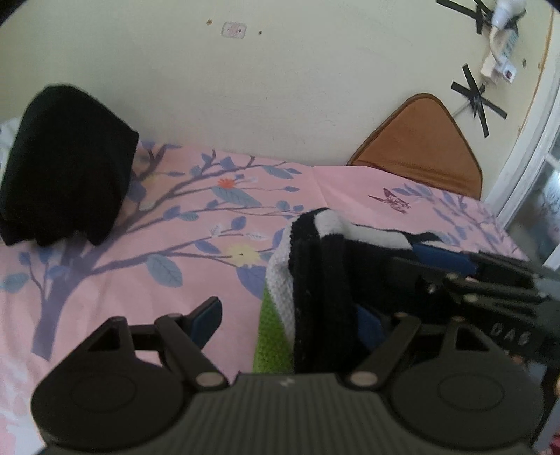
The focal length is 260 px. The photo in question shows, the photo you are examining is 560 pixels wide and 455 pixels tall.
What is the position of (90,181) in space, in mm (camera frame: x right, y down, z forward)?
(-182, -53, 188)

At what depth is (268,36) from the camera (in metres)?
0.293

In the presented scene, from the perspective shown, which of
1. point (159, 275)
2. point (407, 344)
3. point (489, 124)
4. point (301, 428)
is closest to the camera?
point (301, 428)

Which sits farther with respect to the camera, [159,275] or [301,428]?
[159,275]

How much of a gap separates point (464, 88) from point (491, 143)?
18.6cm

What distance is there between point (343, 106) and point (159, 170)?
30.9cm

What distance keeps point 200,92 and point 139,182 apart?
164 mm

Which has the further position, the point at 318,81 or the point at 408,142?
the point at 408,142

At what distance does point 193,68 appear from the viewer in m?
0.306

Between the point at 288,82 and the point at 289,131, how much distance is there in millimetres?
86

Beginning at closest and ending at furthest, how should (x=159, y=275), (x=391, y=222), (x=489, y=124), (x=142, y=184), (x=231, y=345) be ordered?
1. (x=231, y=345)
2. (x=159, y=275)
3. (x=142, y=184)
4. (x=391, y=222)
5. (x=489, y=124)

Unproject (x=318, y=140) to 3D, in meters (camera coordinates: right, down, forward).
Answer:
(0.058, -0.169, 0.428)

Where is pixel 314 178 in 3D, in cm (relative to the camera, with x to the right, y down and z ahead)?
(4.7, -9.6, 41.0)

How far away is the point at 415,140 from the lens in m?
0.433

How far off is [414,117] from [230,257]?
1.356ft

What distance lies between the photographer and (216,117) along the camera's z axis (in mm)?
368

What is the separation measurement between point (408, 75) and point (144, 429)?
0.520 meters

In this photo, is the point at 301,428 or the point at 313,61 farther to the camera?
the point at 313,61

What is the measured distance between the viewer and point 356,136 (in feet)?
1.414

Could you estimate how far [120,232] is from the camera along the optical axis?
0.741 feet

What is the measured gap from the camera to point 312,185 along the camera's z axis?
39.2 cm

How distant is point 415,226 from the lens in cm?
35.8

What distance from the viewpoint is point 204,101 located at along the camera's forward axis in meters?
0.346
